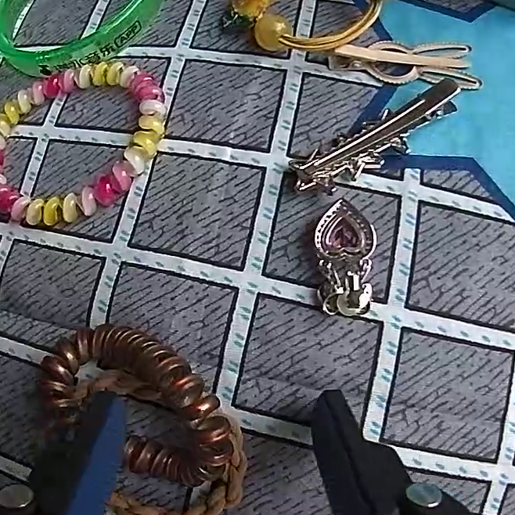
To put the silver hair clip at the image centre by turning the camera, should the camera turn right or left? right
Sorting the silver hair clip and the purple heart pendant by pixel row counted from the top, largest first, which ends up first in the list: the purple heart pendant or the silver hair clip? the purple heart pendant
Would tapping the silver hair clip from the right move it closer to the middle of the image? yes
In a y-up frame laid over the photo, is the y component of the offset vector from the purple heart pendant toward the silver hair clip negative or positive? positive
